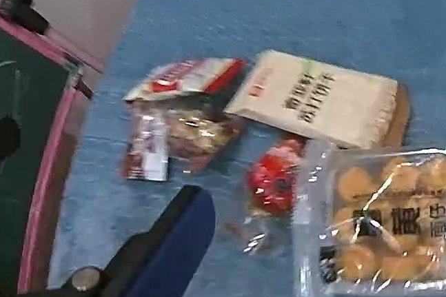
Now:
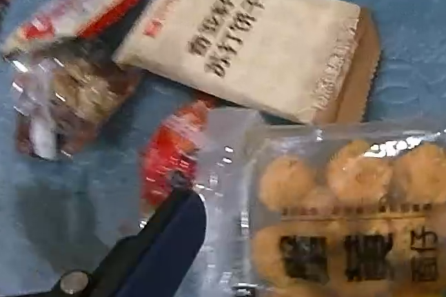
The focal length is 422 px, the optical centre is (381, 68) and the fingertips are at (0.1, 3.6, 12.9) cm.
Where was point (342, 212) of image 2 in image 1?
[390, 196]
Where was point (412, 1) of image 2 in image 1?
[430, 77]
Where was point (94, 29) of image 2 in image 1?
[209, 88]
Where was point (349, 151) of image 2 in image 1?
[394, 163]
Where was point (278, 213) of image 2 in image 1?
[350, 199]
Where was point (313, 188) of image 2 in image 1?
[372, 184]
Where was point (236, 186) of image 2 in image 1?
[323, 185]
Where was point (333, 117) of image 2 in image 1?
[383, 145]
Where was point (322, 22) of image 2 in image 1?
[373, 90]
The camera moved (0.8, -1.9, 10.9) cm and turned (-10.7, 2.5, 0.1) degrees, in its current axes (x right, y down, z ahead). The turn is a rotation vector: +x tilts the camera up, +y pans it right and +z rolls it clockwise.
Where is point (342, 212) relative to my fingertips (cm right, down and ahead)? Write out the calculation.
Same point in image 1: (390, 196)
Lens distortion: small
With the camera's turn undone = (390, 196) rotated by (10.7, -2.5, -0.1) degrees = (372, 114)
Disparity in y = 114 - 212 = -98 px
Pixels from centre = 114 - 68 = 46 px
Depth = (focal length * move down - pixels from centre * move ahead) / disparity = (422 * (-1.9) - 46 * 10.9) / (-98) = (-801.8 - 501.4) / (-98) = -1303.2 / (-98) = 13.3 cm
Right of the camera ≈ -1.3 cm
Down from the camera ≈ 4.7 cm
Offset = (right, down, depth) - fingertips = (-1.3, 4.7, 13.3) - (0.1, 3.6, 12.9) = (-1.4, 1.1, 0.4) cm
Between the fingers? maybe
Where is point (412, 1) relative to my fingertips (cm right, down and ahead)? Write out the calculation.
Same point in image 1: (430, 77)
Lens distortion: small
With the camera's turn undone = (430, 77) rotated by (10.7, -2.5, -0.1) degrees = (412, -2)
Disparity in y = -2 - 1 = -3 px, too small to triangulate
Depth by eye ≈ 19.1 cm
Right of the camera = (x - centre x) * depth / focal length = (412 - 381) * 19.1 / 422 = 1.4 cm
Down from the camera = (y - centre y) * depth / focal length = (1 - 68) * 19.1 / 422 = -3.0 cm
Offset = (right, down, depth) - fingertips = (1.4, -3.0, 19.1) - (0.1, 3.6, 12.9) = (1.3, -6.6, 6.2) cm
Between the fingers? no
